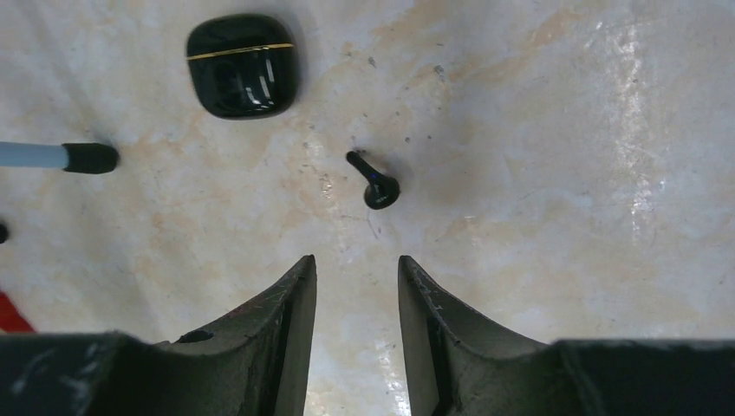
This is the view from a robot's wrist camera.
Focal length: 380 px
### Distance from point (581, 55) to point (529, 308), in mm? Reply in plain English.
The real-world distance between point (529, 308) and point (581, 55) is approximately 114 mm.

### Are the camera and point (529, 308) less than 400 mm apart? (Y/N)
Y.

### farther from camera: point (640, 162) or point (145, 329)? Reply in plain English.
Between point (640, 162) and point (145, 329), the more distant from the lens is point (145, 329).

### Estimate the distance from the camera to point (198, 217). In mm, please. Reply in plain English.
The camera's distance to point (198, 217) comes out to 235 mm.

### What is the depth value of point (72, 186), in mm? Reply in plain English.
From the viewpoint of this photo, point (72, 186) is 269 mm away.

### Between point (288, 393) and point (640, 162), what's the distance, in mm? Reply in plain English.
The actual distance between point (288, 393) and point (640, 162) is close to 148 mm.

